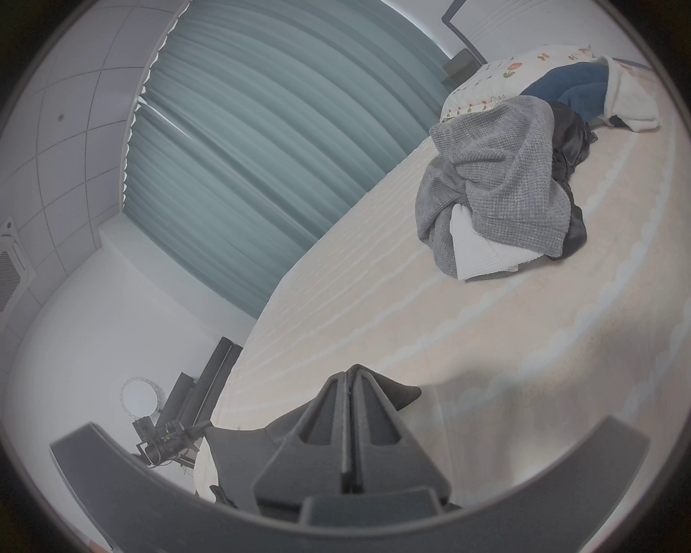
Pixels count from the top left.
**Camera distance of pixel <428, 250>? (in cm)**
28.3

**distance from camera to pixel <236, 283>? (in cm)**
206.0

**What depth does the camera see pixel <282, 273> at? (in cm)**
187.9

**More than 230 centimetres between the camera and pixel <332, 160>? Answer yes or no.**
No

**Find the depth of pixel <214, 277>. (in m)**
2.025

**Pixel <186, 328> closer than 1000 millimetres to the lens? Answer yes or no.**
No

